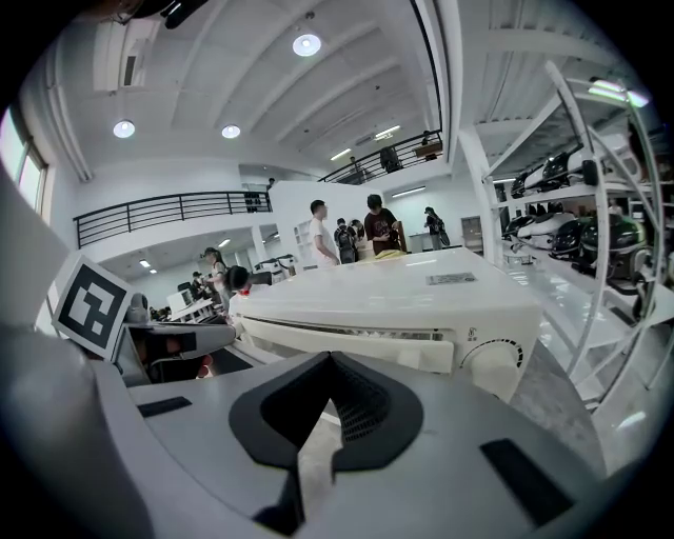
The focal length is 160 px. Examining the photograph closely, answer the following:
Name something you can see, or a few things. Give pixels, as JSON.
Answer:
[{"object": "round knob", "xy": [493, 358]}]

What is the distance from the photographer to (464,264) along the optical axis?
6.94 inches

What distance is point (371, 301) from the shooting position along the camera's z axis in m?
0.152

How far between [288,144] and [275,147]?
0.534 meters

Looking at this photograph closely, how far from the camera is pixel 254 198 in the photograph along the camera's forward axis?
4611mm

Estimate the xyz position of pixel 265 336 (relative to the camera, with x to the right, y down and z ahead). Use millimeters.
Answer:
(-102, 97, 217)

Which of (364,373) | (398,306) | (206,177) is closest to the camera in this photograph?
(364,373)

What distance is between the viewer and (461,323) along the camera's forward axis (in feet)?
0.307

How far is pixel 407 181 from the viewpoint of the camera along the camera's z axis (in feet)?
13.440

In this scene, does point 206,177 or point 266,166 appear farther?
point 266,166

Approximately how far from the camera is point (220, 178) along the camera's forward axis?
374.0cm

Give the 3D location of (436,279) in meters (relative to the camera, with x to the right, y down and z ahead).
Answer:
(0.115, 0.009, 0.159)

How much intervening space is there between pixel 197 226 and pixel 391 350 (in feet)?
16.336

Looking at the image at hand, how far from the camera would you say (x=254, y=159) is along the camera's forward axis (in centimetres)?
449.9

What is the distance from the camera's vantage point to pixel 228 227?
12.954 ft

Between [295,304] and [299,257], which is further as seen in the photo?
[299,257]

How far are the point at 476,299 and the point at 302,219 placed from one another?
476.0 cm

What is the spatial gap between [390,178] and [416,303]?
17.513 ft
